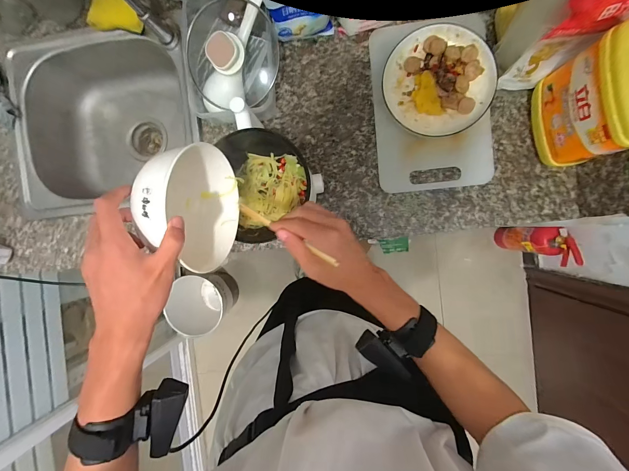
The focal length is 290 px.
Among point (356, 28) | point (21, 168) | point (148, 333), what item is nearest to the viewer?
point (148, 333)

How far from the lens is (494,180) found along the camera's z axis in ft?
1.750

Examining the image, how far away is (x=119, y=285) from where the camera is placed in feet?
0.901

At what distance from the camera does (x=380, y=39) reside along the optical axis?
53.1cm

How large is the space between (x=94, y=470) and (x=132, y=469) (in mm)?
40

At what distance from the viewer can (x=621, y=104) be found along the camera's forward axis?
1.153 ft

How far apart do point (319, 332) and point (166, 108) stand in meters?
0.657

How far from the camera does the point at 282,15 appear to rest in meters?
0.479

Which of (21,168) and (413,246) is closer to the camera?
(21,168)

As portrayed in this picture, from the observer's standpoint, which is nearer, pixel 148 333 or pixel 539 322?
pixel 148 333

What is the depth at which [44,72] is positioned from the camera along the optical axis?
0.748 metres

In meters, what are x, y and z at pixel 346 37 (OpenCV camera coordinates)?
(0.060, -0.372, 0.546)

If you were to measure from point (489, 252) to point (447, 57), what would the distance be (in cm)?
118.4

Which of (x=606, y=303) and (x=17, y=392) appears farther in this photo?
(x=606, y=303)

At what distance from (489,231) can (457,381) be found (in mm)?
1266

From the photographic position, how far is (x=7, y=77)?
60.7cm

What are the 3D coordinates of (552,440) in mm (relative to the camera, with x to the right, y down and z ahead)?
(210, 180, 257)

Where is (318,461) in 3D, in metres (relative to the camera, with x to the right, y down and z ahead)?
(0.003, 0.182, 0.234)

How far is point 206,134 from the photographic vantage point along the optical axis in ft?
1.905

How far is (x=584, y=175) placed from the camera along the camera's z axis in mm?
504

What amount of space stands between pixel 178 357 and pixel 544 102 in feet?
5.092

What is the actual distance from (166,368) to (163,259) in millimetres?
1281

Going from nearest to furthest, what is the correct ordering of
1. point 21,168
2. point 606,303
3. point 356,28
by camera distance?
point 356,28
point 21,168
point 606,303
